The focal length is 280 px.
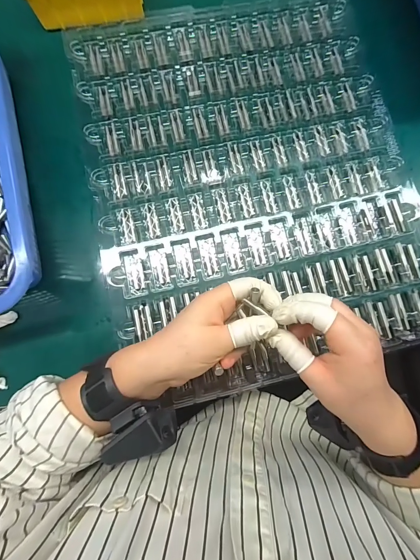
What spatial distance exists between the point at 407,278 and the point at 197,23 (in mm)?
434

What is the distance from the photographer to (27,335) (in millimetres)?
344

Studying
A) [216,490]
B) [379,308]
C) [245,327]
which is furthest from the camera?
[379,308]

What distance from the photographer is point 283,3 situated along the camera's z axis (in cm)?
36.1

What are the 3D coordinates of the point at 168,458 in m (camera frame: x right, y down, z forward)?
(-0.039, 0.175, 0.291)

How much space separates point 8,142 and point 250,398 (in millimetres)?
418

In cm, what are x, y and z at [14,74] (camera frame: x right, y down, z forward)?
(-26.2, -28.1, 38.1)

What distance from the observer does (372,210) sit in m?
0.338

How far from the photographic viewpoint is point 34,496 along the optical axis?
0.894 feet

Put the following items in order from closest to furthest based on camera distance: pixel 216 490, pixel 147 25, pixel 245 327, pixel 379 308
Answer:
pixel 245 327 < pixel 216 490 < pixel 379 308 < pixel 147 25

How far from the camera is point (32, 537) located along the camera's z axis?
233mm

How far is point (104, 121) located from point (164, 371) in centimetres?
32.1

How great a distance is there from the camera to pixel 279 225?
1.120 ft

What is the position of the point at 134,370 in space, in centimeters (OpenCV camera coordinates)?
(-6.1, 7.4, 24.2)

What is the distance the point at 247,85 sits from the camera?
0.361 metres

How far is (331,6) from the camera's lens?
1.189 ft

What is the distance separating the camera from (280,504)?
258 mm

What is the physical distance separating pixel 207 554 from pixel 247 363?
6.09 inches

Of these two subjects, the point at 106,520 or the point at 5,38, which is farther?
the point at 5,38

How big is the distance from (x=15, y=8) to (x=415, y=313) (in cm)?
63.0

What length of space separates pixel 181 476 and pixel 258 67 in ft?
1.639

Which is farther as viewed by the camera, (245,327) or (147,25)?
(147,25)

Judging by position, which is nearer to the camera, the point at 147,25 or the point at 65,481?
the point at 65,481
